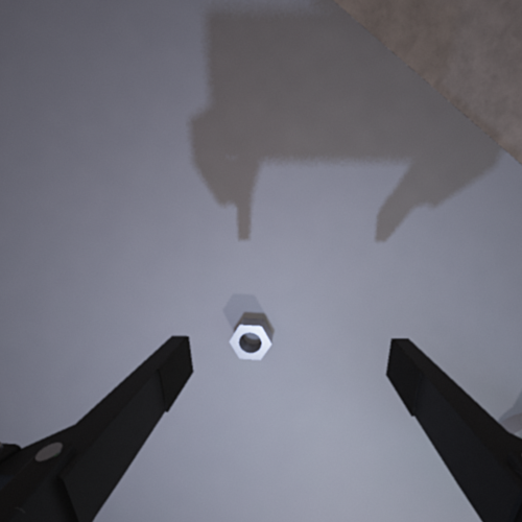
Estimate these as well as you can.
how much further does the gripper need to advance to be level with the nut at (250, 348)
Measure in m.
0.122 m in the pointing direction.
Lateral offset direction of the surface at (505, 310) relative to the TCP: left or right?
Right for the surface at (505, 310).
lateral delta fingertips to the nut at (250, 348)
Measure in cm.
I'd say 4.4 cm left.
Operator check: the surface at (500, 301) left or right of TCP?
The answer is right.
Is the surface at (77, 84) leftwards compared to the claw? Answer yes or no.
Yes.
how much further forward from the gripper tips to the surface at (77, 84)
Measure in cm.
14.1 cm ahead.
